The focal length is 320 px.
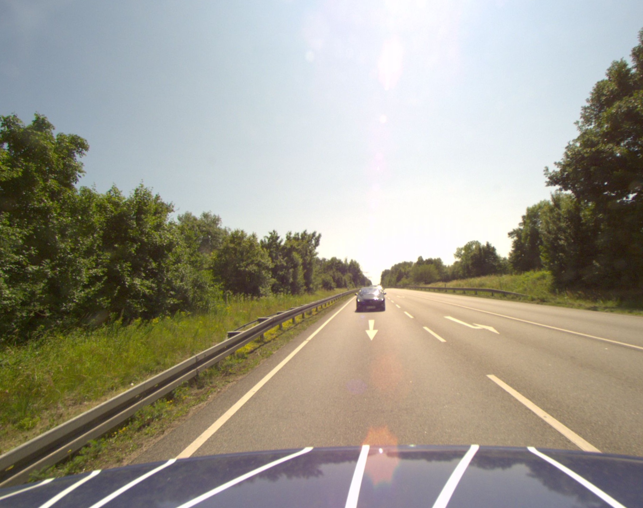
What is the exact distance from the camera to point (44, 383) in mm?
5597

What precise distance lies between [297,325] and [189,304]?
409cm

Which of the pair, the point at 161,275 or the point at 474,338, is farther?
the point at 161,275

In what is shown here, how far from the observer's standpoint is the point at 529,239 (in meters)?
41.8

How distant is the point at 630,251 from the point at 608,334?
11.9 meters

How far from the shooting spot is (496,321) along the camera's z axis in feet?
37.0

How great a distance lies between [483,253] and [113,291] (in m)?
72.2

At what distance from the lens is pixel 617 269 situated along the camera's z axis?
15.9 meters

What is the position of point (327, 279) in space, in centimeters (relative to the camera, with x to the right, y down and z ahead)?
(139, 430, 5220)

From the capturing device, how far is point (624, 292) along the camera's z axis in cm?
1485

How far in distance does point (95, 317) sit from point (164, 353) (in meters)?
1.86

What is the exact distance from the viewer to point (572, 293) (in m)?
18.5

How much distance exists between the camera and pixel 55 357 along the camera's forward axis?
23.7ft

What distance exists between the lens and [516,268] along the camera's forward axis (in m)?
46.4

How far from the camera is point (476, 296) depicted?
27.4 meters

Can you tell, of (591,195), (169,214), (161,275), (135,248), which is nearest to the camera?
(135,248)

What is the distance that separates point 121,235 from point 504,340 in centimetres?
1165

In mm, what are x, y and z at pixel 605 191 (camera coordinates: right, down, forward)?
(14770, -3251, 15129)

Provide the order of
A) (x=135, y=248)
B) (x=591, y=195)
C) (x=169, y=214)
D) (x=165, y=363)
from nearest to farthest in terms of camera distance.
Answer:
(x=165, y=363)
(x=135, y=248)
(x=169, y=214)
(x=591, y=195)

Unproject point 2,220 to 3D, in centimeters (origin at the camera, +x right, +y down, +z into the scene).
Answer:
(-665, -63, 803)

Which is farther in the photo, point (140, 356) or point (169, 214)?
point (169, 214)

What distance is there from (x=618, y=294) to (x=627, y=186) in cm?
547

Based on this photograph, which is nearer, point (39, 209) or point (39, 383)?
point (39, 383)
